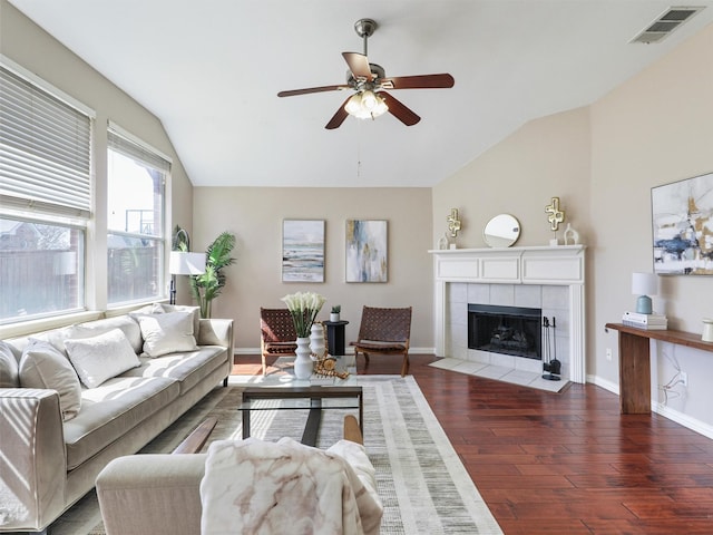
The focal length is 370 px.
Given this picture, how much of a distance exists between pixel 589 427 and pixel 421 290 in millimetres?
2882

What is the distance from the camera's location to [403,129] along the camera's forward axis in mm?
4574

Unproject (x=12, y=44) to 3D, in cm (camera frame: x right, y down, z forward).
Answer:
(-240, -156, 258)

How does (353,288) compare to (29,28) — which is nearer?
(29,28)

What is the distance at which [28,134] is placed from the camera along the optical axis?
272cm

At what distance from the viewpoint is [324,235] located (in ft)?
18.4

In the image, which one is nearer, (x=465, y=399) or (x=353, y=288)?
(x=465, y=399)

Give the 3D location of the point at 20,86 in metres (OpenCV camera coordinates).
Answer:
(-2.42, -1.30, 2.66)

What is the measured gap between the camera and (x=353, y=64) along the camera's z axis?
230cm

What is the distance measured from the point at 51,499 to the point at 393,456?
6.24ft

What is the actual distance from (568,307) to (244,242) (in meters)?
4.44

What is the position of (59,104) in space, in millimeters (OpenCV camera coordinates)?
(-2416, -1328, 3008)

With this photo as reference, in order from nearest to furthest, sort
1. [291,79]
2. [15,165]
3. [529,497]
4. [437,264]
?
[529,497]
[15,165]
[291,79]
[437,264]

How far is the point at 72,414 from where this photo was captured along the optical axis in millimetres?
2047

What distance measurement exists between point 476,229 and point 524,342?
5.29 feet

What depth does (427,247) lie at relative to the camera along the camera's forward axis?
18.4 ft

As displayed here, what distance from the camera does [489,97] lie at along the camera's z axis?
13.1 ft

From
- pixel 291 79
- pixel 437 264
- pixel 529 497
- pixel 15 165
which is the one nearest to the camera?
pixel 529 497

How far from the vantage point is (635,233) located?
3.64m

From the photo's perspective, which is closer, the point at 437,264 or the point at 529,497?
the point at 529,497

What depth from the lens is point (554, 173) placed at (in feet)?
14.3

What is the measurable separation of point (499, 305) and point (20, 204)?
4971mm

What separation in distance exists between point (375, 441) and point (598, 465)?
1.51 metres
